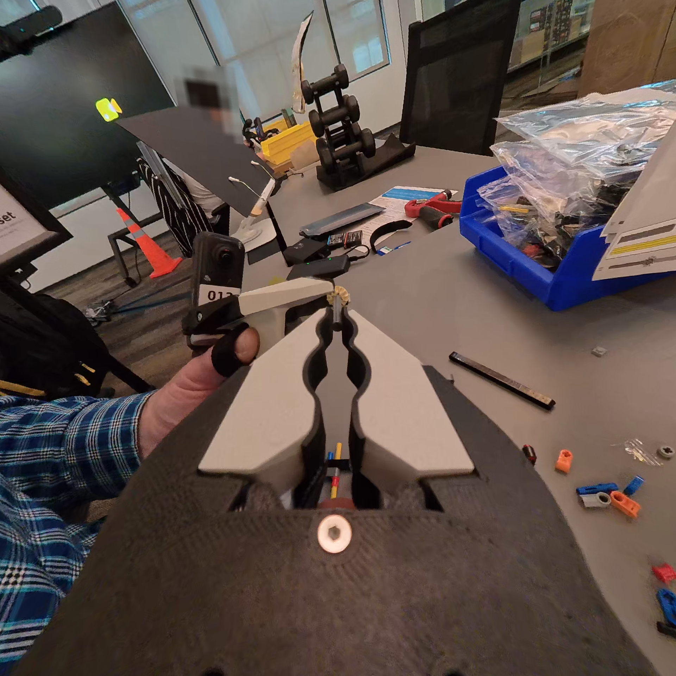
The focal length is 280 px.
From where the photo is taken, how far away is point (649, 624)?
0.157 m

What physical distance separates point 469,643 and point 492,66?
115.0cm

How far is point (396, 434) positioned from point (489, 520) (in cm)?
2.5

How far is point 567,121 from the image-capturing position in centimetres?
29.3

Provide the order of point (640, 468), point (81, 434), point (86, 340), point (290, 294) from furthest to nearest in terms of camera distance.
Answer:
point (86, 340) → point (81, 434) → point (640, 468) → point (290, 294)

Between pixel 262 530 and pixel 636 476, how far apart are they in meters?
0.276

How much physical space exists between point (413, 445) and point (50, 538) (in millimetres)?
299

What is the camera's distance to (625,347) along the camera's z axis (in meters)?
0.266

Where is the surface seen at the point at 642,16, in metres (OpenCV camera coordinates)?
(2.062, -2.178, 1.921)

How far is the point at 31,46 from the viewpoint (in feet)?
7.243

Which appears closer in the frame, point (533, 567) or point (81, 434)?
point (533, 567)

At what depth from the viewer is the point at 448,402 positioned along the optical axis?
8.1 cm

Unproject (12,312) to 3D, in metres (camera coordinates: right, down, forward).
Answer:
(-1.130, -0.090, 0.984)

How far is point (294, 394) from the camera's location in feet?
0.272

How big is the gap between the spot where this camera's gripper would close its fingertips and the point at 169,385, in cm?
17.3

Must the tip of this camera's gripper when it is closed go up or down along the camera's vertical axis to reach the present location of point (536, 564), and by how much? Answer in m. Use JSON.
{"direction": "down", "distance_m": 0.054}

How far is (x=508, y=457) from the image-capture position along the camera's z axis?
67 mm

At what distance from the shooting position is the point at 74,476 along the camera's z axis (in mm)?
267

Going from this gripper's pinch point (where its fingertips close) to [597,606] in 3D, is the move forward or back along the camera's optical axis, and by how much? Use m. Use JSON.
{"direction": "back", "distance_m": 0.108}

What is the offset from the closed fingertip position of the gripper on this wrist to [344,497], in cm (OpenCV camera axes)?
(0.6, 15.7, 10.0)

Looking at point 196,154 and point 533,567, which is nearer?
point 533,567

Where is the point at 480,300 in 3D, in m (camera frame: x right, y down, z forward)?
(0.187, -0.049, 0.371)

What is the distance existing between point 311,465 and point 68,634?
4.7 cm

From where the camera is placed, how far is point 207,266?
25.8 cm

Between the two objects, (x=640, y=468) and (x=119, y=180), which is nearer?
(x=640, y=468)

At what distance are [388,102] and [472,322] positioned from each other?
537.3cm

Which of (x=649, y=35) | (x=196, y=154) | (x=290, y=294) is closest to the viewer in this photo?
(x=290, y=294)
